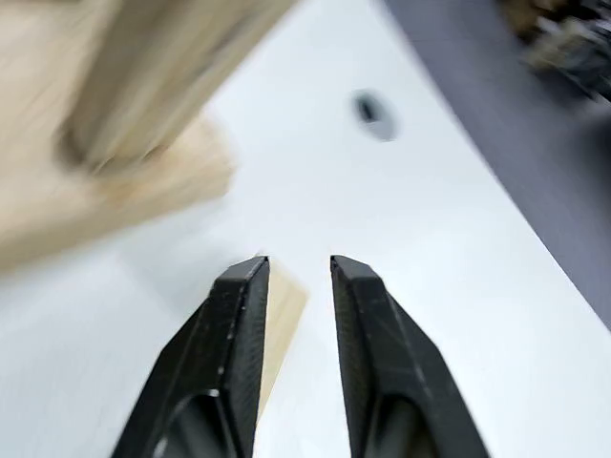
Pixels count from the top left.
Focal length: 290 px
(1) Depth estimate for the spot at <359, 291>, please. [inches] Return JSON.
Solution: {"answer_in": 2.8}
(2) Is it the spot at <168, 366> or the spot at <162, 199> that's farther from the camera? Return JSON.
Solution: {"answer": "spot at <162, 199>"}
(3) Distance to the spot at <152, 227> exceeds distance to the spot at <40, 420> by how much, in inches? Return JSON.
Solution: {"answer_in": 1.7}
(4) Say how far the spot at <162, 199> is from the spot at <359, 291>. [inches] Return JSON.
Solution: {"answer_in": 4.6}
(5) Pick the farther one: the spot at <179, 224> or the spot at <118, 216>. Return JSON.
Solution: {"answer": "spot at <179, 224>"}
